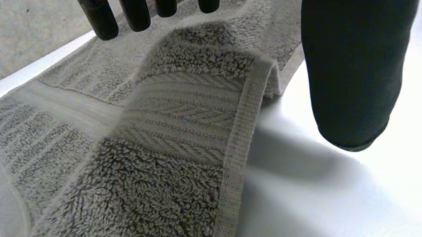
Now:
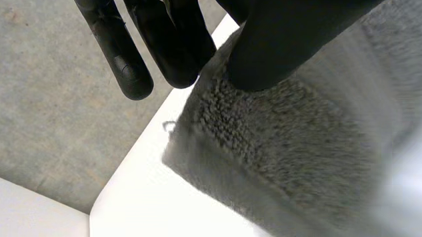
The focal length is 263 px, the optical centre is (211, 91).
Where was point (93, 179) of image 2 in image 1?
out of view
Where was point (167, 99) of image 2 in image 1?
[61, 47]
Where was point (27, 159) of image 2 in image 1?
out of view
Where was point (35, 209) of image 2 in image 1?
out of view
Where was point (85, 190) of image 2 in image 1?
out of view
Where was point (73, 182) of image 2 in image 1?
out of view
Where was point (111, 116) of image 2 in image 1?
out of view
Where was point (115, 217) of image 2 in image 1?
out of view
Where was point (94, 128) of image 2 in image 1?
out of view
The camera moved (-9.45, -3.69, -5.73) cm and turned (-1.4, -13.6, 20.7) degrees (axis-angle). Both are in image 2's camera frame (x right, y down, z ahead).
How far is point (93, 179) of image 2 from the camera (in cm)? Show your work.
In image 1: out of view, so can't triangulate
Estimated depth ≈ 69.4 cm
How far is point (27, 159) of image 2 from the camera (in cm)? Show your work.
In image 1: out of view, so can't triangulate
Estimated depth ≈ 62.6 cm
